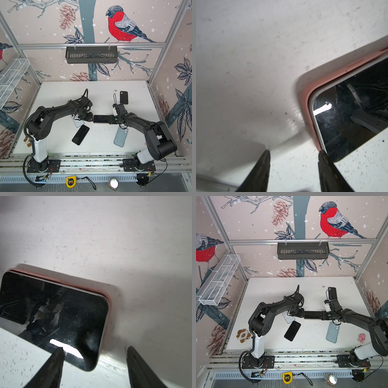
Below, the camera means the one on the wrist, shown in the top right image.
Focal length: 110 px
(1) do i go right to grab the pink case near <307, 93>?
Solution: Yep.
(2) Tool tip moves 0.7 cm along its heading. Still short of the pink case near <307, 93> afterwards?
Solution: Yep.
